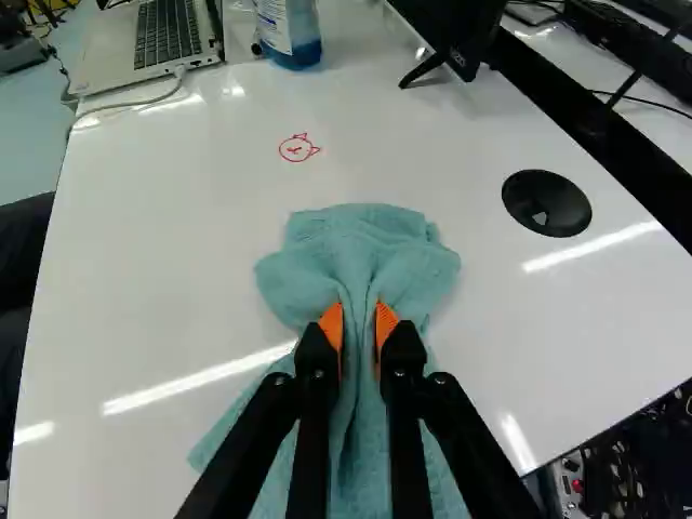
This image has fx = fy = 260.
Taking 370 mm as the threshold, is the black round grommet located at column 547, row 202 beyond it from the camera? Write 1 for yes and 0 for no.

0

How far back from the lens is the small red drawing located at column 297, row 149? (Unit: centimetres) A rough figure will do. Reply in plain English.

In camera coordinates, the small red drawing located at column 297, row 149 has a depth of 31 cm.

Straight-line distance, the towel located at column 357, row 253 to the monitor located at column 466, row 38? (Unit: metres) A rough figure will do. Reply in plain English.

distance from the towel located at column 357, row 253 to the monitor located at column 466, row 38 is roughly 0.27 m

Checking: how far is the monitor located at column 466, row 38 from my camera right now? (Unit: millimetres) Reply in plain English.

From the lens, the monitor located at column 466, row 38 is about 274 mm away.

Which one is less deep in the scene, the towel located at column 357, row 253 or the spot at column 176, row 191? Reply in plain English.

In this photo, of the towel located at column 357, row 253 and the spot at column 176, row 191, the one closer to the camera is the towel located at column 357, row 253.

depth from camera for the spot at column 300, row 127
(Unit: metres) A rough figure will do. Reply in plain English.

The distance between the lens and the spot at column 300, row 127 is 0.33 m.

